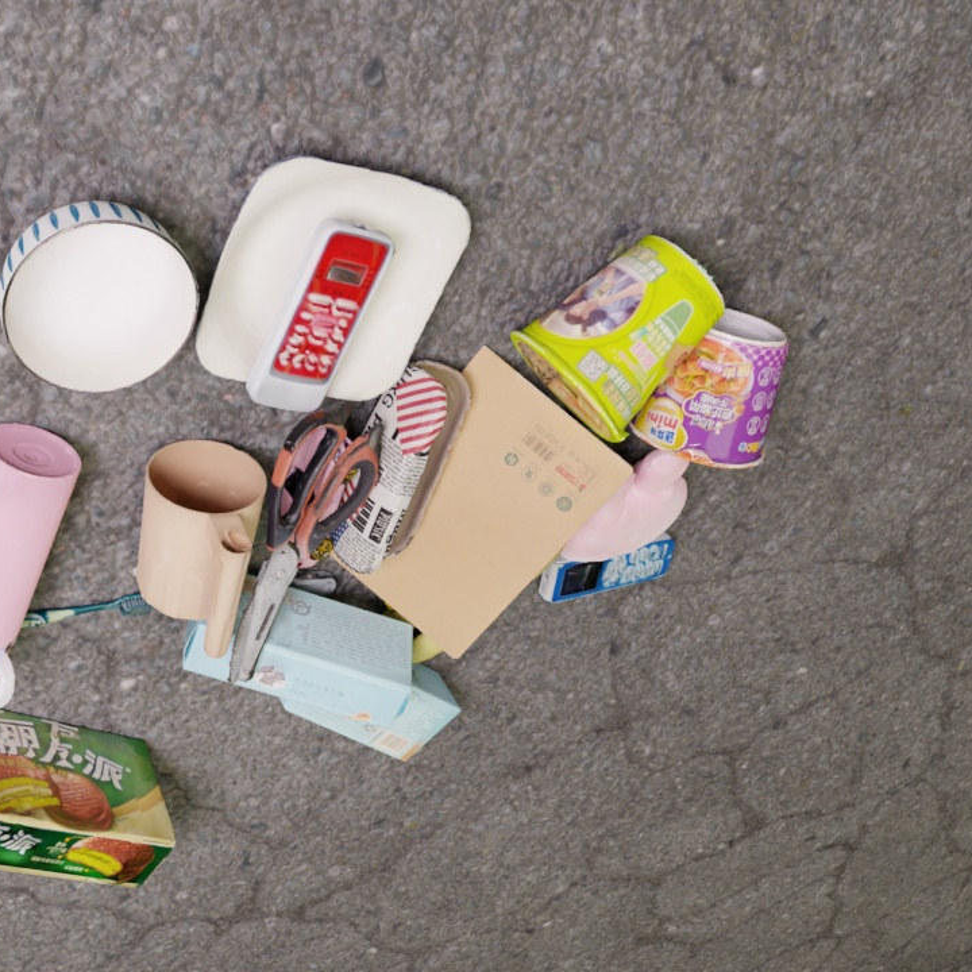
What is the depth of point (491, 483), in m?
0.950
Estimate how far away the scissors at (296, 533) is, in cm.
88.3
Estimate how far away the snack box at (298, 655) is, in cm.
95.8
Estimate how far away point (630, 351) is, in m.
0.838
